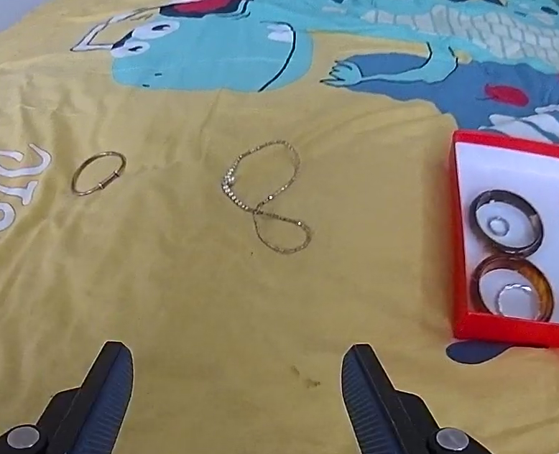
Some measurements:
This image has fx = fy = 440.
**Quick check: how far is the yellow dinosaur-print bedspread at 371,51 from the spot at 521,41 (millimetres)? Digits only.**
278

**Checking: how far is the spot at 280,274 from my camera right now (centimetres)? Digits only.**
35.0

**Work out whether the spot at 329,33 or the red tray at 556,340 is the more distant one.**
spot at 329,33

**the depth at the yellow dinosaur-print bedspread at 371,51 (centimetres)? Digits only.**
59.1

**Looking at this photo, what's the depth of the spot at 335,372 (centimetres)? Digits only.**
28.7

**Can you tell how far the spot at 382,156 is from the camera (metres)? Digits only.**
0.432

